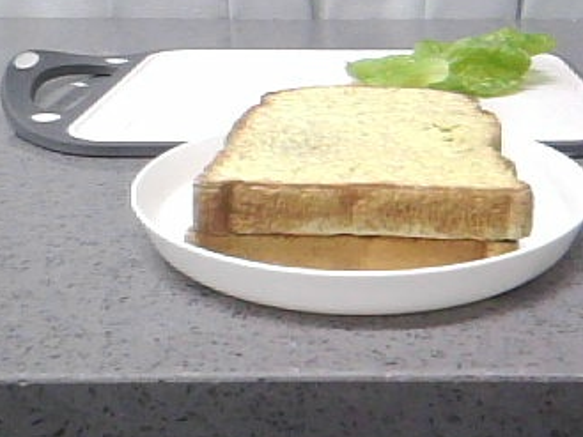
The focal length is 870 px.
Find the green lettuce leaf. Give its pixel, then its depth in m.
(481, 64), 0.545 m
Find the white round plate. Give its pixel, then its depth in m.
(169, 186), 0.378 m
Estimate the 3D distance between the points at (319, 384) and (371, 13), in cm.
65.2
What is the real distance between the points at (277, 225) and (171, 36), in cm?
60.9
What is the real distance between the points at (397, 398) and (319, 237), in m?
0.067
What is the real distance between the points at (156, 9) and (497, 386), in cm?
68.8
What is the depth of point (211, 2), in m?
0.839
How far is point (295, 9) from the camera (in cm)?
84.2
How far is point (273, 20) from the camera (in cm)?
84.5
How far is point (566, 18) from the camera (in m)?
0.844
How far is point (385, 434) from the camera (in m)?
0.267
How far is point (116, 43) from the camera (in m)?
0.853
